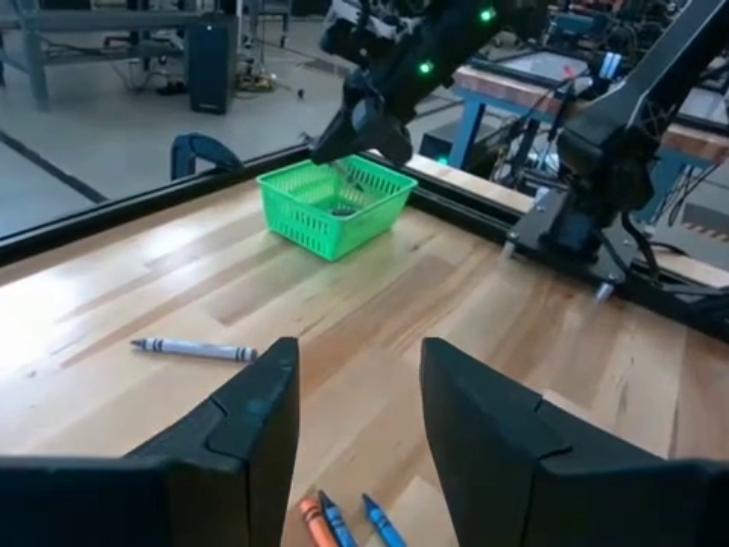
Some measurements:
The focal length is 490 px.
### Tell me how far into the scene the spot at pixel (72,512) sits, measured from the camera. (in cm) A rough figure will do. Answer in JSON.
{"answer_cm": 3}

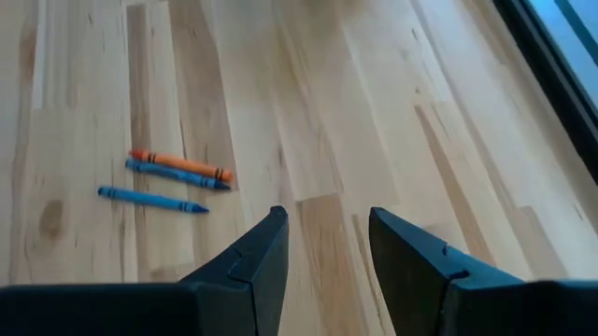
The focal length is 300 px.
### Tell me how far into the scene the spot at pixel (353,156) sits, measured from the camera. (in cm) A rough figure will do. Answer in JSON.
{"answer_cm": 28}

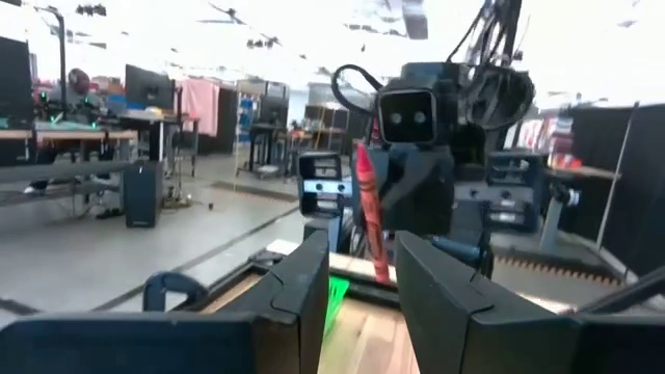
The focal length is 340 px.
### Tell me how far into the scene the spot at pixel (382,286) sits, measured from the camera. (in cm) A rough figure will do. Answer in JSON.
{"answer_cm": 61}

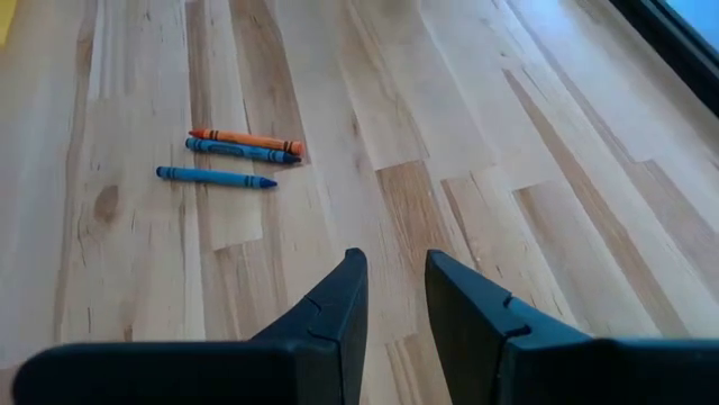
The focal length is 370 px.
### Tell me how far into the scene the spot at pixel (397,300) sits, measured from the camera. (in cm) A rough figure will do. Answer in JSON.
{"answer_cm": 23}

